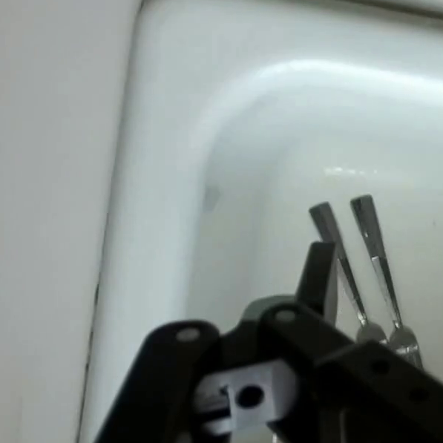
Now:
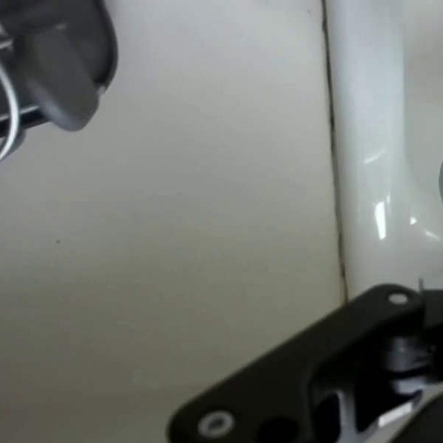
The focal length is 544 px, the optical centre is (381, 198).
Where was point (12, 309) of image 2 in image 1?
out of view
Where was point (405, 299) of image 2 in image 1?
on the gripper
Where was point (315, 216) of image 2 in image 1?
out of view
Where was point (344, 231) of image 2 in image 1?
out of view
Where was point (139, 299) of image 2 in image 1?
out of view
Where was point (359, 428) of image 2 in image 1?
on the gripper
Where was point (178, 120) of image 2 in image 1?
out of view
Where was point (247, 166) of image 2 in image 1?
out of view
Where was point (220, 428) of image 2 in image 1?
on the gripper
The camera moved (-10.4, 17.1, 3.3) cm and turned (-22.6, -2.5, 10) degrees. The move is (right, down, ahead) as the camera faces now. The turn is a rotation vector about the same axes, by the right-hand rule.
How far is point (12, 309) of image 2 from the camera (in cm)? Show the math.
Match in image 1: out of view, so can't triangulate
Depth by eye ≈ 37.8 cm
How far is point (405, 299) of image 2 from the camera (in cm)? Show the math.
Match in image 1: it moves with the camera, so can't triangulate
Depth by eye ≈ 11.9 cm
